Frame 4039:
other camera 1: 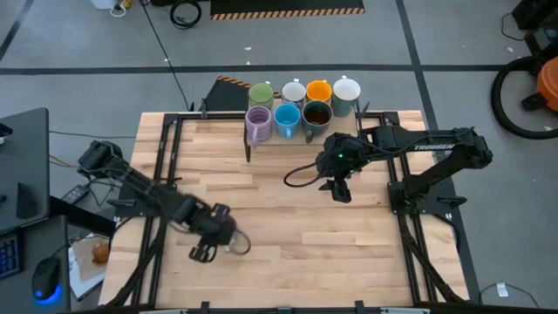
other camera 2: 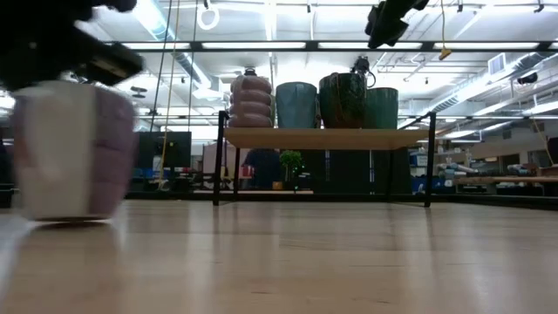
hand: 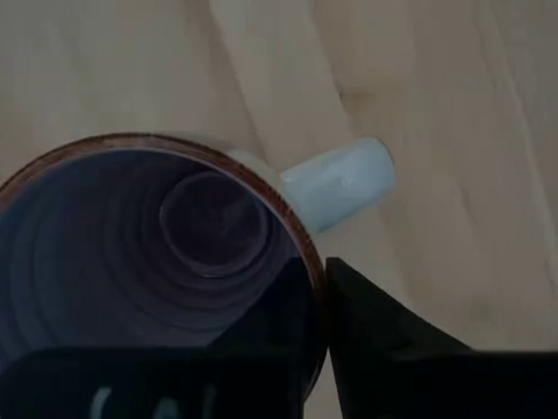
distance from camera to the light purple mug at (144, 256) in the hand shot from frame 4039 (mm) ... 134
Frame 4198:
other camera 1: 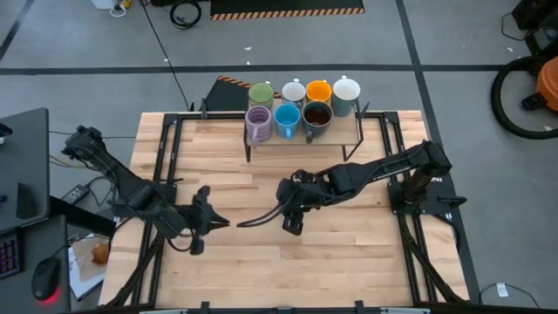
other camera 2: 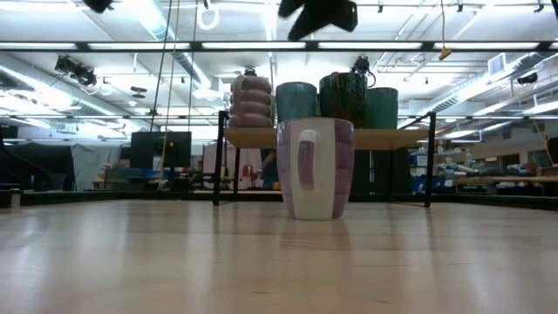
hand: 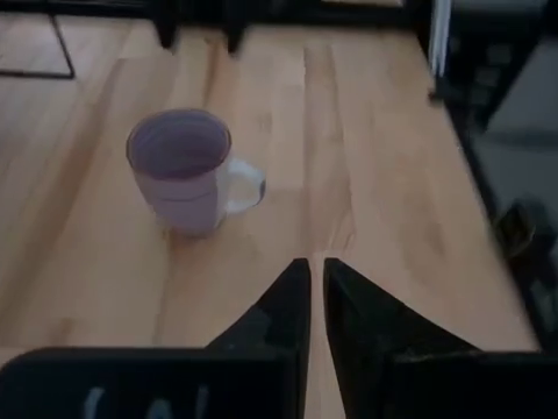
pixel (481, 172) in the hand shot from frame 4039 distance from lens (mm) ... 200
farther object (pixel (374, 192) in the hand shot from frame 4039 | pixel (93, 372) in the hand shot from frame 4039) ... pixel (374, 192) in the hand shot from frame 4039
